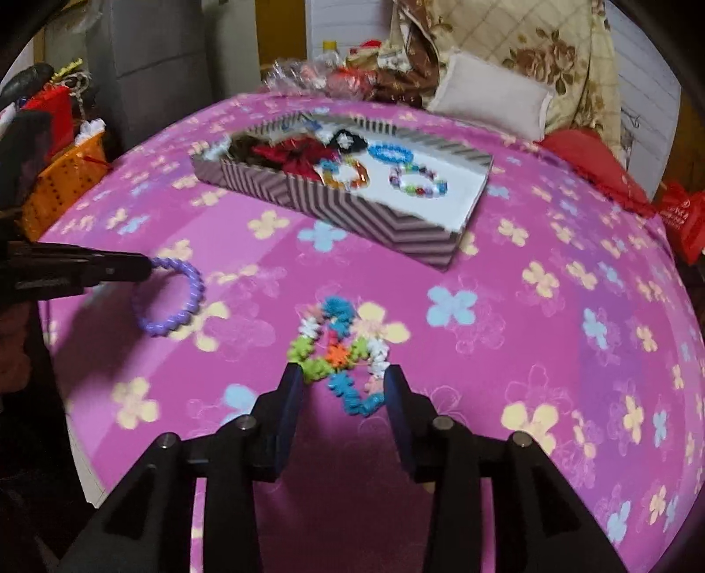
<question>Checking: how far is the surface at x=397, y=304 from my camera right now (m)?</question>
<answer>Maybe 0.172 metres.</answer>
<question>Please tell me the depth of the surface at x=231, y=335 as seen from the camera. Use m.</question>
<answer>Its depth is about 0.158 metres.</answer>
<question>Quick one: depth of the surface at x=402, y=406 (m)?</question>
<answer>The surface at x=402, y=406 sits about 0.084 metres away.</answer>
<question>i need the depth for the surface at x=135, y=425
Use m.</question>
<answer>About 0.116 metres.</answer>
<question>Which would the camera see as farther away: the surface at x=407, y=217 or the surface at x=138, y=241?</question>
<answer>The more distant is the surface at x=138, y=241.</answer>
